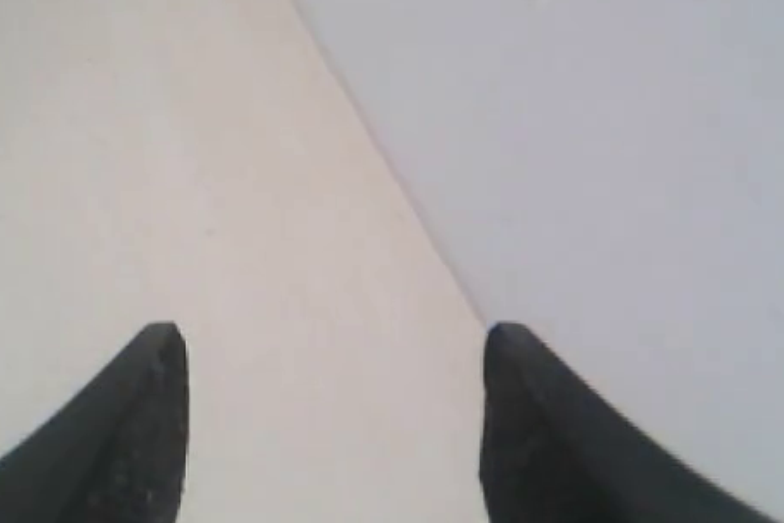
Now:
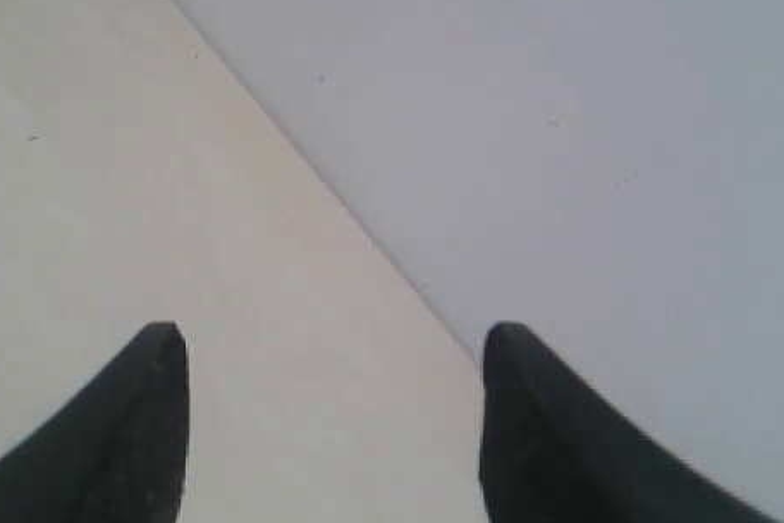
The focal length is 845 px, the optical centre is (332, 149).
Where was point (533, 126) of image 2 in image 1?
[748, 307]
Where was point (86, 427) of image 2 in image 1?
on the gripper
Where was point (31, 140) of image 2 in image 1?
[205, 229]
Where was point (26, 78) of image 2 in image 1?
[208, 166]
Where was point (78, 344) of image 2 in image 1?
[221, 457]
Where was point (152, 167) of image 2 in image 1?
[314, 276]
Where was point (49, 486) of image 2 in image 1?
on the gripper
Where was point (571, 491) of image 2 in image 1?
on the gripper
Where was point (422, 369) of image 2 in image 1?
out of view
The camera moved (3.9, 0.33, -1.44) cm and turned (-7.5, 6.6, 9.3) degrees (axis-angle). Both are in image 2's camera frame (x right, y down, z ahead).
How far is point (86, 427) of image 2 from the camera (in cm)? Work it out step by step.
Same point in image 1: it moves with the camera, so can't triangulate
Estimated depth: about 8.7 cm
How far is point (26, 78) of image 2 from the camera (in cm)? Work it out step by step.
Same point in image 1: (208, 166)
Lens distortion: small
Without the rotation = (208, 166) rotated by (7.5, -6.6, -9.3) degrees = (101, 83)
Disparity in x = 101 - 26 = 75 px
Pixels from centre = 101 - 332 = -231 px
Depth = (focal length * move right - pixels from centre * move ahead) / disparity = (845 * 3.9 - (-231) * (-1.44)) / 75 = (3295.5 - 332.64) / 75 = 2962.86 / 75 = 39.5 cm
